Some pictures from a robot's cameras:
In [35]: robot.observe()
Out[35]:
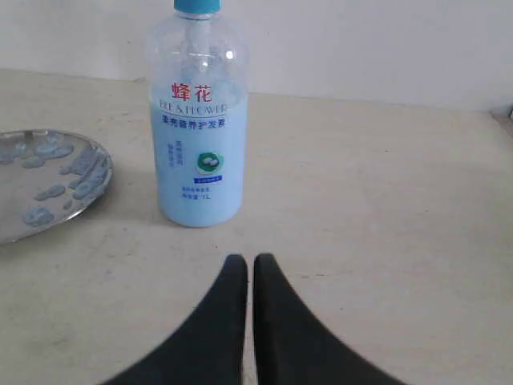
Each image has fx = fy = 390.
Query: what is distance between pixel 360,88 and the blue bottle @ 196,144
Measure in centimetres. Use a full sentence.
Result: Measured in 3D, the distance from pixel 360,88 to the blue bottle @ 196,144 is 41.4cm.
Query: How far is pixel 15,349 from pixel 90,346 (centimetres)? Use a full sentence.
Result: The actual distance between pixel 15,349 and pixel 90,346 is close to 5.2cm.
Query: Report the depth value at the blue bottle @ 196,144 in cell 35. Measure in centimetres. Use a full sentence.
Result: The blue bottle @ 196,144 in cell 35 has a depth from the camera of 33.3cm.
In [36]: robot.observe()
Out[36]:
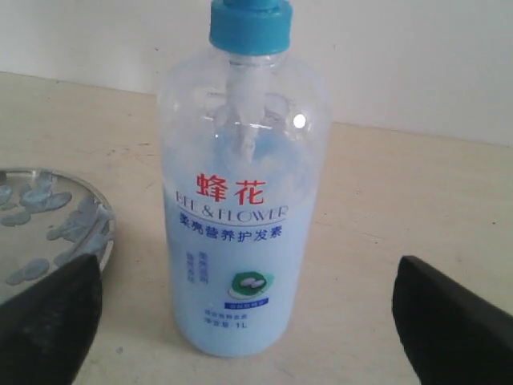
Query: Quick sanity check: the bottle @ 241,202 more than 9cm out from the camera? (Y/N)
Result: Y.
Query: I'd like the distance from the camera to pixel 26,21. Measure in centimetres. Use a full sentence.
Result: Pixel 26,21 has a depth from the camera of 52.9cm.
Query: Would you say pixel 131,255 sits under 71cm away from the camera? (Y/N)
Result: Y.
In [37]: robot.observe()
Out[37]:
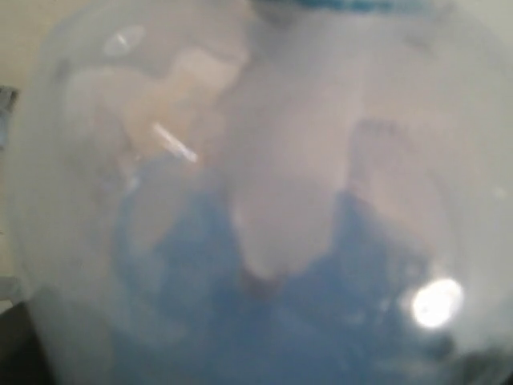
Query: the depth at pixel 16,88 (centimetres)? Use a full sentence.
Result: The range from the camera to pixel 16,88 is 26.2cm.
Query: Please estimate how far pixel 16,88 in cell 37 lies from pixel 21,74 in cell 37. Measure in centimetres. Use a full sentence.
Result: Taking depth into account, pixel 16,88 in cell 37 and pixel 21,74 in cell 37 are 1.6cm apart.
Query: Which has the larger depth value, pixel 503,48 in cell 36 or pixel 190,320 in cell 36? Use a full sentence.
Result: Between pixel 190,320 in cell 36 and pixel 503,48 in cell 36, the one that lies farther from the camera is pixel 503,48 in cell 36.
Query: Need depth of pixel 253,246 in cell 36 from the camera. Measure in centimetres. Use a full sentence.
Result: In camera coordinates, pixel 253,246 in cell 36 has a depth of 19.4cm.
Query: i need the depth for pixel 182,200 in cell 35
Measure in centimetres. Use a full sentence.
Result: Pixel 182,200 in cell 35 has a depth from the camera of 37.0cm.
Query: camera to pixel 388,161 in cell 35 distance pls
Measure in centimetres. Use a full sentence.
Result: The camera is separated from pixel 388,161 in cell 35 by 52.1cm.
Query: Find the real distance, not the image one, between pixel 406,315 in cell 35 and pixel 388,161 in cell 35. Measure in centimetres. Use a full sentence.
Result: The real-world distance between pixel 406,315 in cell 35 and pixel 388,161 in cell 35 is approximately 24.4cm.
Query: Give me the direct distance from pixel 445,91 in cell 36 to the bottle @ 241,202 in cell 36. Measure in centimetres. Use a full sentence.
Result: Between pixel 445,91 in cell 36 and the bottle @ 241,202 in cell 36, the distance is 40.3cm.
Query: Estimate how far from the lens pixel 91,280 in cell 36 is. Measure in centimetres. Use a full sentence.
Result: The distance from the camera to pixel 91,280 in cell 36 comes out to 10.9cm.
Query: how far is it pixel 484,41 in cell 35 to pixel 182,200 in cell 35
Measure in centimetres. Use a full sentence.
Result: The distance separating pixel 484,41 in cell 35 and pixel 182,200 in cell 35 is roughly 52.2cm.
